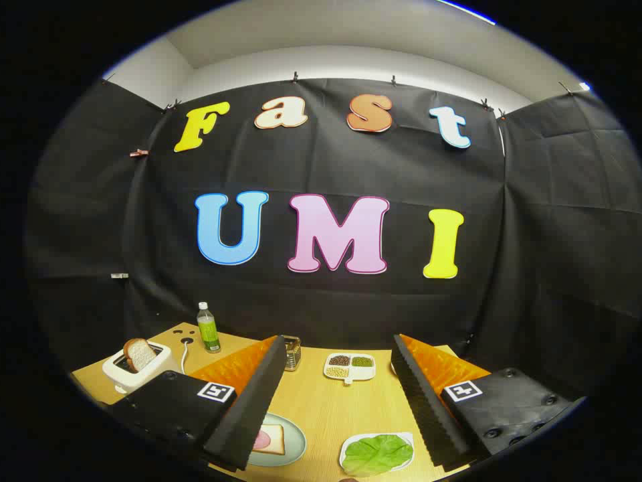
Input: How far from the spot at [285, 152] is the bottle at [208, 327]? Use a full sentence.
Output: A string stretched from the bottle at [208, 327] to the spot at [285, 152] would measure 32.8 in.
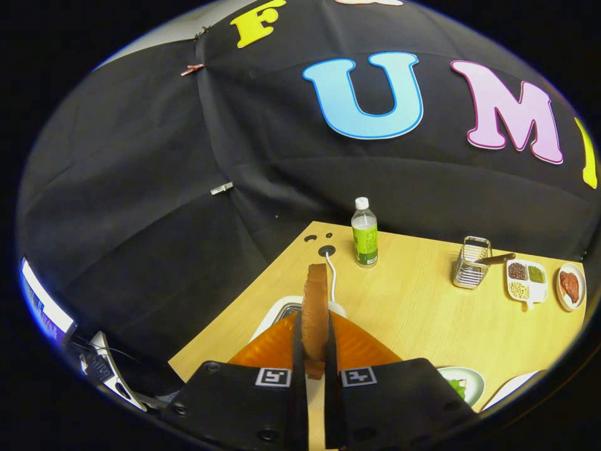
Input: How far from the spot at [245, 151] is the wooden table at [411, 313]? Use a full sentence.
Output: A string stretched from the wooden table at [411, 313] to the spot at [245, 151] would measure 36.5 in.
